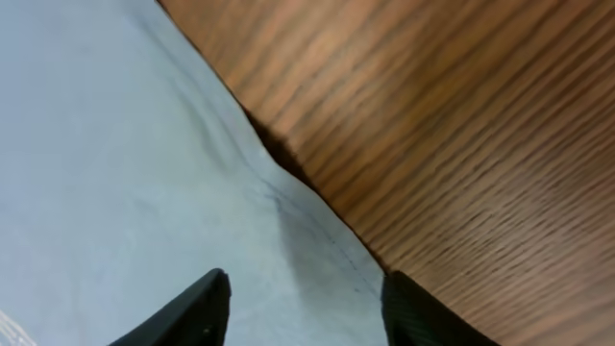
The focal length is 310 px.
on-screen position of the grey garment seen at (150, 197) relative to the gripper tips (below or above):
Above
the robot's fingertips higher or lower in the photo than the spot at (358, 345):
Higher
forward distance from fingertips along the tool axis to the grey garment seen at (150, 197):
0.06 metres
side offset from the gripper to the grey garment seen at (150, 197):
Left by 0.07 metres
